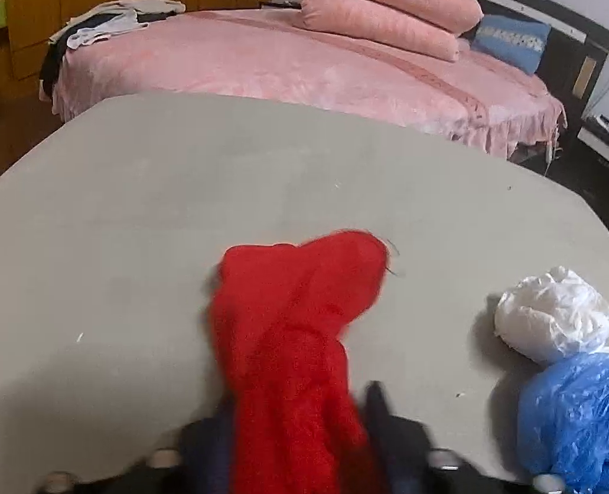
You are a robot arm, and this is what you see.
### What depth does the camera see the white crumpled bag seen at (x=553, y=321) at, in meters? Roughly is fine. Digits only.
0.12

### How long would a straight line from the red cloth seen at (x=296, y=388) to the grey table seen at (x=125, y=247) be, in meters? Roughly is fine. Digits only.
0.12

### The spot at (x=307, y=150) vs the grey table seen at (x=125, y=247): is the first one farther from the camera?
yes

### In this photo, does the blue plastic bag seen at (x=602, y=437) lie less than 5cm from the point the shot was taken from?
no

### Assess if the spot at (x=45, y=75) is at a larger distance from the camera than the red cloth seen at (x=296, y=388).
yes

